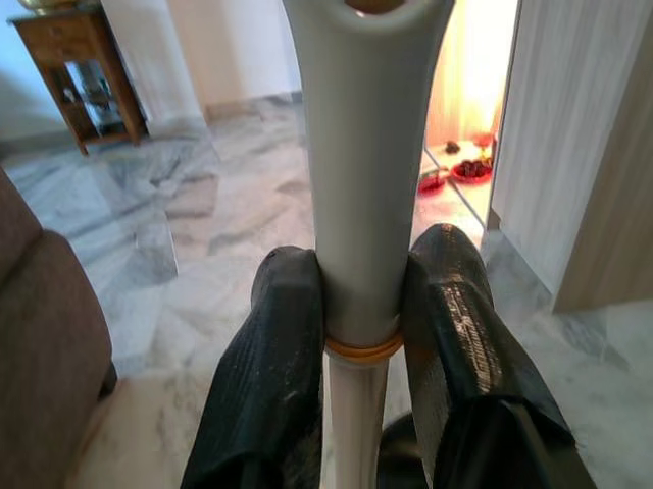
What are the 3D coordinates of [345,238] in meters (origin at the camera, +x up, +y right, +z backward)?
(0.001, 0.003, -0.081)

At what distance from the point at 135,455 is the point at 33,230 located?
498 millimetres

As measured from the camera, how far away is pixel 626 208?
2.743 ft

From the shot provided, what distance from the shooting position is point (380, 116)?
0.065 meters

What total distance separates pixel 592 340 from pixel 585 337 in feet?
0.049

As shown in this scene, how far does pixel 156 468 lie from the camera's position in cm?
82.6

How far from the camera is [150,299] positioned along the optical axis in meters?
1.234

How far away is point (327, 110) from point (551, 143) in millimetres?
990

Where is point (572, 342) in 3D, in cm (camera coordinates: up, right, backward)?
(-23.0, 55.9, -94.5)

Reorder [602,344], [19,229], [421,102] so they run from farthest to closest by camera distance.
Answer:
[602,344] → [19,229] → [421,102]

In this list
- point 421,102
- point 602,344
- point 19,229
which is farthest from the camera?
point 602,344

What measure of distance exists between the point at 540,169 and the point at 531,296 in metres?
0.330

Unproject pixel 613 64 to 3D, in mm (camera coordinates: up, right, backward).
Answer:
(303, 483, -701)

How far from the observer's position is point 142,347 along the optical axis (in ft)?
3.546

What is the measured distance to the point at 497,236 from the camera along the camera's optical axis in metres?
1.273

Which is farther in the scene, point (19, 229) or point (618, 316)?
point (618, 316)

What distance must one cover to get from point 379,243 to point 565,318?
1095mm

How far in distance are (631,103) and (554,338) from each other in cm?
52.7

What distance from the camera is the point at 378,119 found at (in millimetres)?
65

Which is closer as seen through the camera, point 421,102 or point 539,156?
point 421,102

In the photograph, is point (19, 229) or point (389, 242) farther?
point (19, 229)

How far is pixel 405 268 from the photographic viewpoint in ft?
0.301

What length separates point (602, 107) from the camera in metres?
0.747
